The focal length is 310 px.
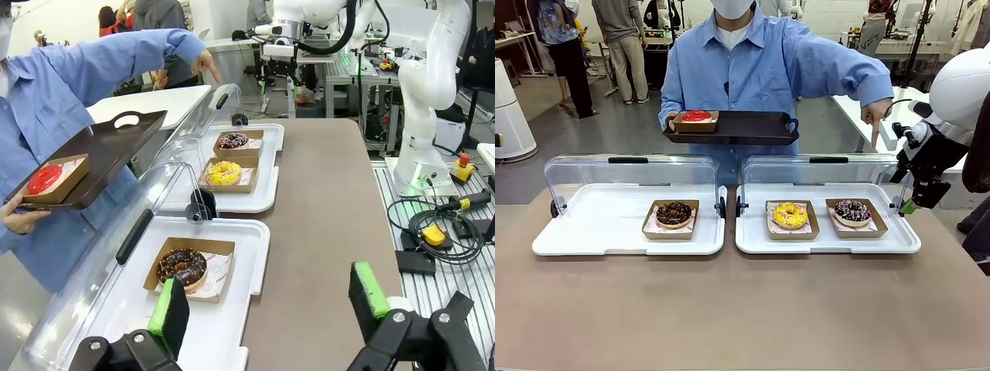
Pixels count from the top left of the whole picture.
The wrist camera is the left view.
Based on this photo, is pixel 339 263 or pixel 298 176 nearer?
pixel 339 263

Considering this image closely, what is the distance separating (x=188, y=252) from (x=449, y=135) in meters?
2.146

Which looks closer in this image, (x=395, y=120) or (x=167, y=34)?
(x=167, y=34)

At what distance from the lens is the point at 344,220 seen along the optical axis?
0.636 metres

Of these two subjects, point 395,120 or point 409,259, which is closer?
point 409,259

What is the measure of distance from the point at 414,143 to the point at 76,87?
974 mm

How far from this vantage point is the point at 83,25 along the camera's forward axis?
3758mm

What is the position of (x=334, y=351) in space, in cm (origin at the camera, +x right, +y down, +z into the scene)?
(13.2, 24.9, 39.8)

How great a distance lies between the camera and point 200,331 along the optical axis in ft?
1.446

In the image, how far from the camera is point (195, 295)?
0.490 m

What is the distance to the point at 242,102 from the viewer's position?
451.5cm

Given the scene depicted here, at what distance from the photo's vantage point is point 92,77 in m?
0.682

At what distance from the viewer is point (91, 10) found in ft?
11.958

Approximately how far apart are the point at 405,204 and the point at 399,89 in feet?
5.557

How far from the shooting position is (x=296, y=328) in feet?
1.441

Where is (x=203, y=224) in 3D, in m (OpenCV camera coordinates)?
(-0.093, 0.082, 0.635)

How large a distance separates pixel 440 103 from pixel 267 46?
0.488 metres
